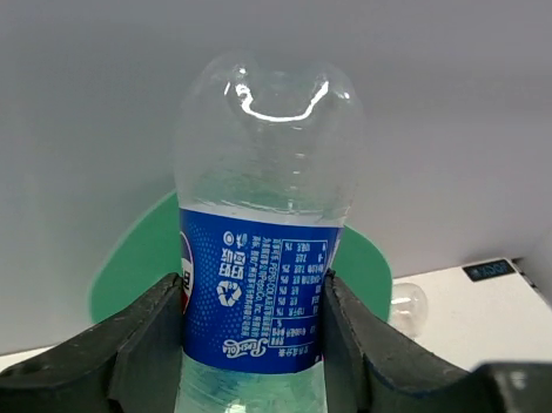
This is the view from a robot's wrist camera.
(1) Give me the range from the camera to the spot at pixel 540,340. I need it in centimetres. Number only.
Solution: 72.0
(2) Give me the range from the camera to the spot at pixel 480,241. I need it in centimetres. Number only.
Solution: 77.1
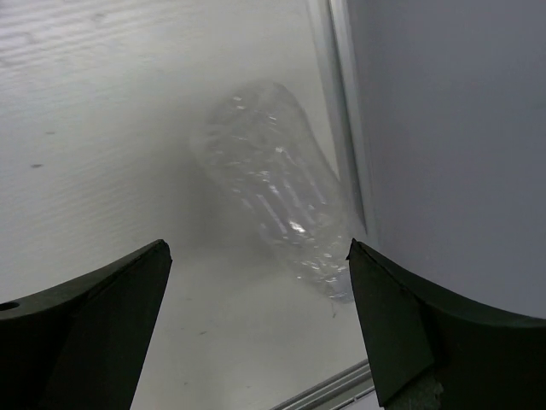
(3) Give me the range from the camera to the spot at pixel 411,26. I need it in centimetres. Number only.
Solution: 24.0
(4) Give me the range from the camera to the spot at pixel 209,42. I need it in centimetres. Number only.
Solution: 20.6
